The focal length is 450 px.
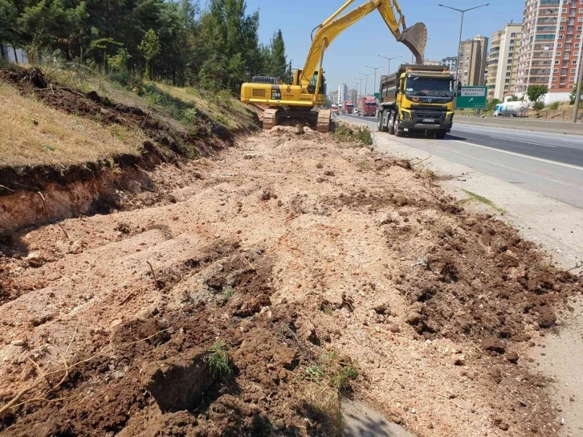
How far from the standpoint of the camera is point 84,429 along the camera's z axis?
2.72 m

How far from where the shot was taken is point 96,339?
369 centimetres

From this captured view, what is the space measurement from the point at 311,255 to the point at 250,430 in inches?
117

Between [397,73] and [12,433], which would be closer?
[12,433]

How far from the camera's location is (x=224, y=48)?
111 ft

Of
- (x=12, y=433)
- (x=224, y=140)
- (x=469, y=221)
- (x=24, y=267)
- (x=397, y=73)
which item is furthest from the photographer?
(x=397, y=73)

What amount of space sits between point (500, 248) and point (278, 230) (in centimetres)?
312

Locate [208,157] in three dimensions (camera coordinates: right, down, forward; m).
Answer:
(-2.35, -1.71, 12.61)

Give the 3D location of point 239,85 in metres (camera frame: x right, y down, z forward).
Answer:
(-3.90, -10.00, 33.59)

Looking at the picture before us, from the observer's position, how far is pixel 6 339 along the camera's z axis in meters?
3.62

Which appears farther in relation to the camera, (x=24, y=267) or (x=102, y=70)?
(x=102, y=70)

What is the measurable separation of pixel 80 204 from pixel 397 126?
59.7 feet

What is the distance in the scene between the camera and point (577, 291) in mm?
5250

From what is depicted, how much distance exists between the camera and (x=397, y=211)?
7.16 m

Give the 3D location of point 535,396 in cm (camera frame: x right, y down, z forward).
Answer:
(208, 152, 381)

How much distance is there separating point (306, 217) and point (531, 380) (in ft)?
12.7

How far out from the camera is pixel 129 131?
988cm

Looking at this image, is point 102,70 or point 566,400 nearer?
point 566,400

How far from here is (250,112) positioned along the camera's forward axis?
2586 centimetres

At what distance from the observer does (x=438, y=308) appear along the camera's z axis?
4781 mm

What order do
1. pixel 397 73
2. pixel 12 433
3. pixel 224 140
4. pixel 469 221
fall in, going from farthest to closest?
pixel 397 73 > pixel 224 140 > pixel 469 221 > pixel 12 433

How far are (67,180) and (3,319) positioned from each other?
3.15 m

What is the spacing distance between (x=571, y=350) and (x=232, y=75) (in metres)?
29.9
